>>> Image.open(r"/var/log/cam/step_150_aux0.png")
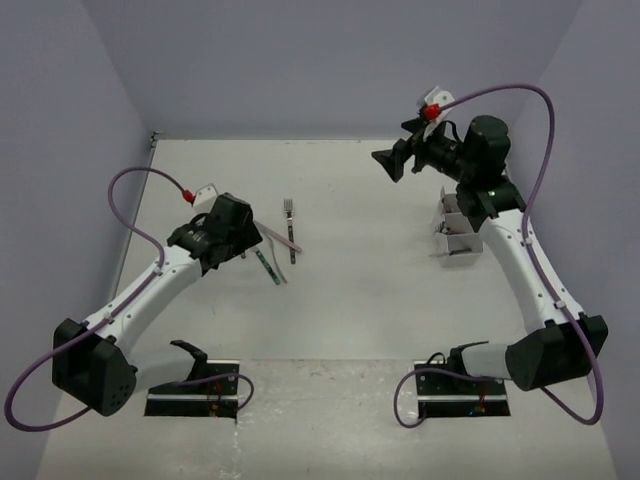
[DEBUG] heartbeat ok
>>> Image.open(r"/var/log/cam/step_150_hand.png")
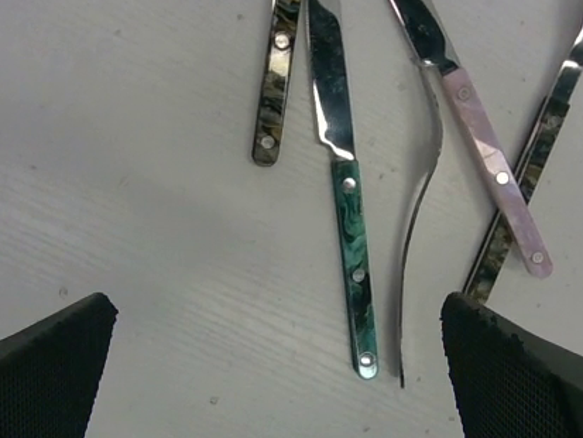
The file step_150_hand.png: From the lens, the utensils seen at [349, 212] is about 0.273m away.
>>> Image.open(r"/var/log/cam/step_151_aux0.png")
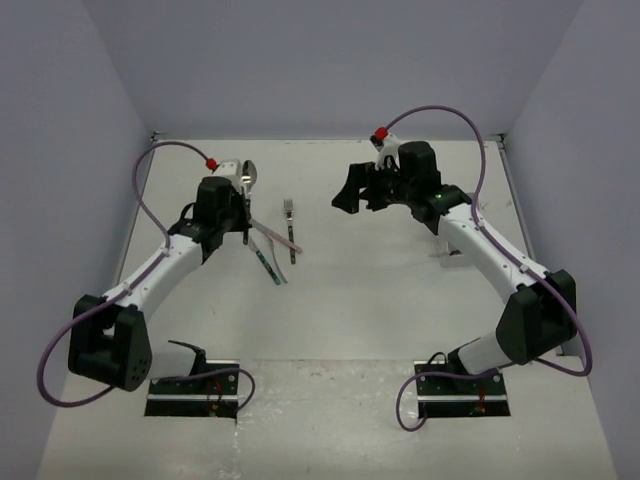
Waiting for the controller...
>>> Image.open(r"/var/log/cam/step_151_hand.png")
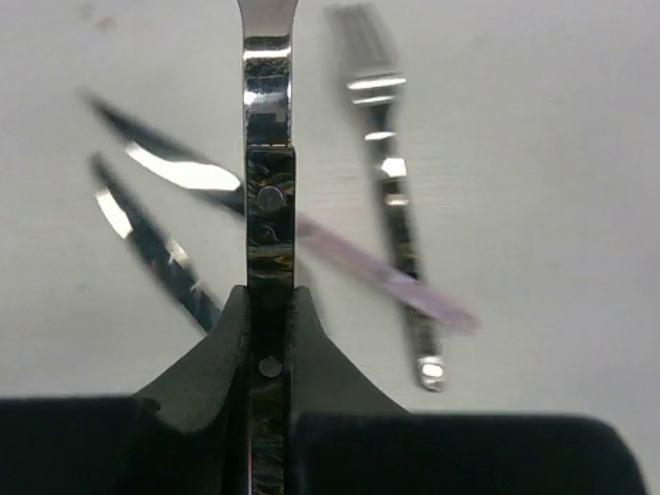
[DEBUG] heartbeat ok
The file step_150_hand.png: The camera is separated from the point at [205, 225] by 0.269m.
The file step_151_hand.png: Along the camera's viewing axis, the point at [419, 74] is 0.305m out.
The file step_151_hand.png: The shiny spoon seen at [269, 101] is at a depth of 0.124m.
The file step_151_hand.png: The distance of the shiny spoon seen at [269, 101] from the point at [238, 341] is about 0.055m.
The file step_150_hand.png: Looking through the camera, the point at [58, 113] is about 0.252m away.
